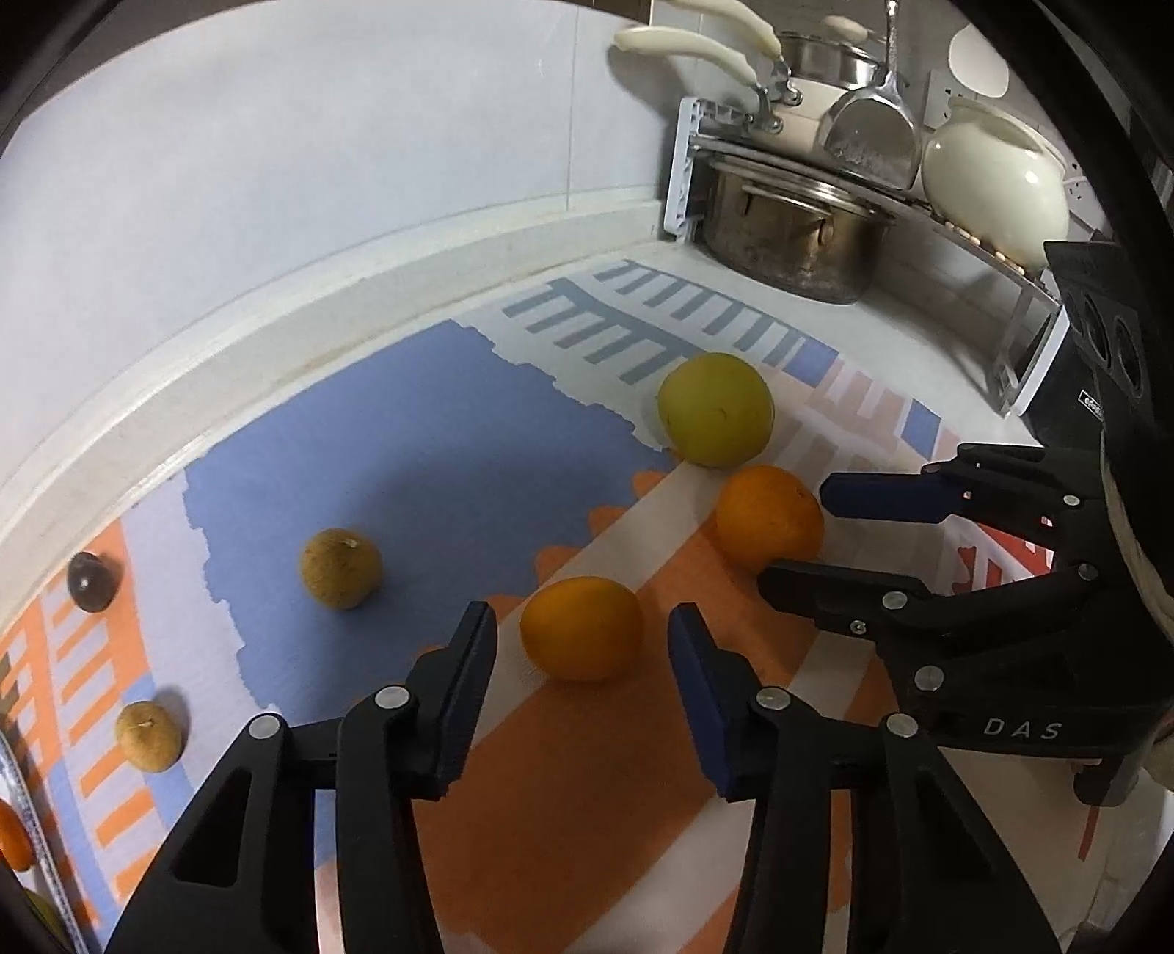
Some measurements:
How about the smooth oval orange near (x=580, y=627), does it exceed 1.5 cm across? Yes.
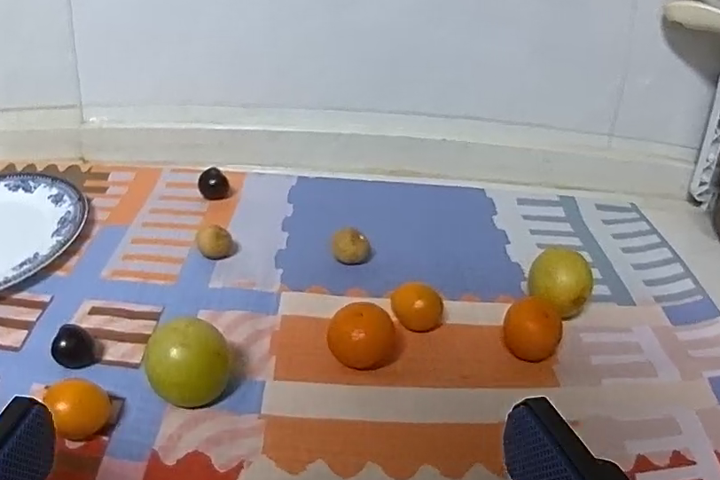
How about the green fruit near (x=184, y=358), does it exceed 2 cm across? Yes.
